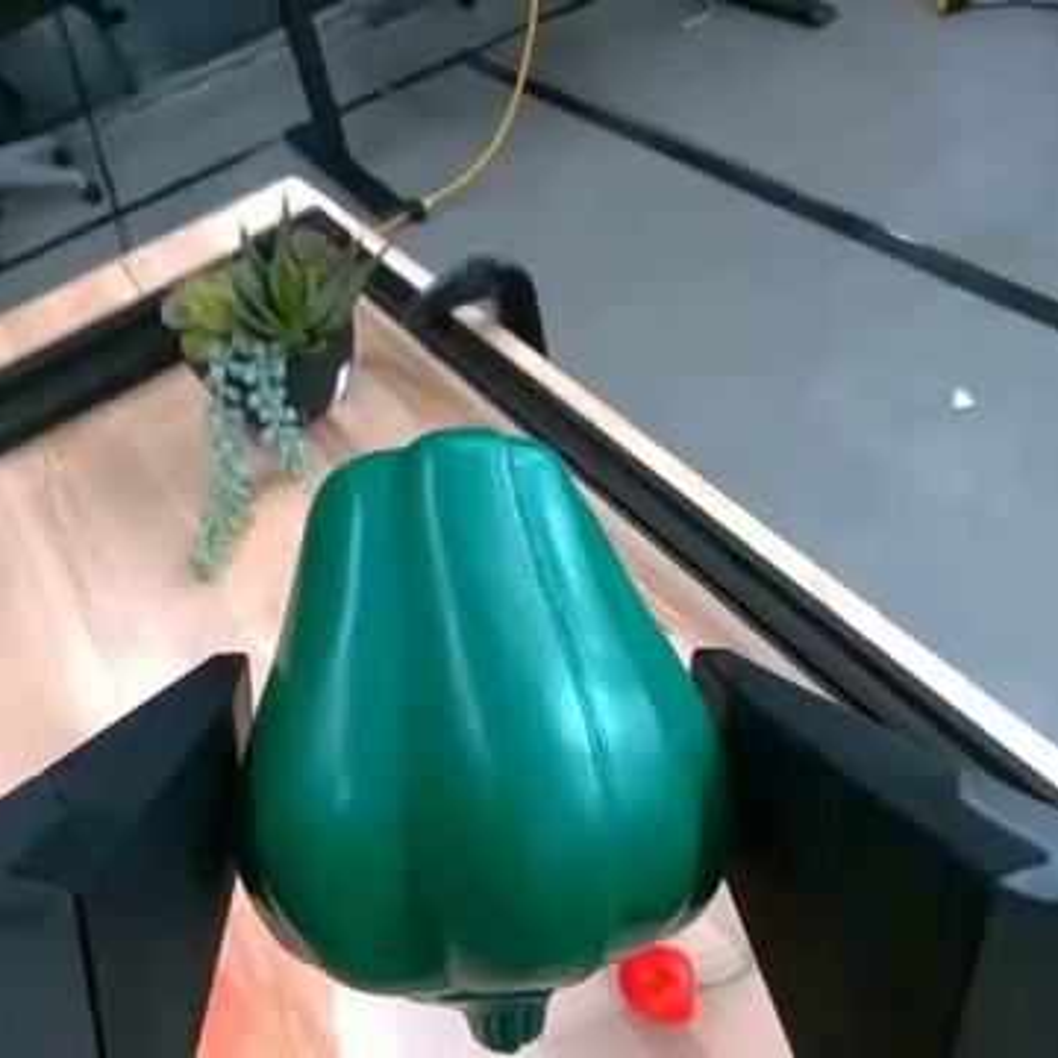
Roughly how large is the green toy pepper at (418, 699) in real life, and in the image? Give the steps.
Actual span ≈ 5.0 cm
Opposite edges: (309, 514), (583, 977)
Span in the image = √((583 - 309)² + (977 - 514)²) = 538 px
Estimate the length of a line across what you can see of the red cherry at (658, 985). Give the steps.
Actual span ≈ 2.3 cm
Opposite edges: (621, 985), (695, 985)
Span in the image = 695 - 621 = 74 px
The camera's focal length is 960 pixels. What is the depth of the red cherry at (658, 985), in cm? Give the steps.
Depth = focal length × actual span / span in the image = 960 × 2.3 / 74 = 29.8 cm
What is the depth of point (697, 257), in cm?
216.9
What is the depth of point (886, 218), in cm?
210.6
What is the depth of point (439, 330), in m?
0.60
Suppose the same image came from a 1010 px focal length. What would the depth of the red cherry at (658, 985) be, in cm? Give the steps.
Depth = focal length × actual span / span in the image = 1010 × 2.3 / 74 = 31.4 cm
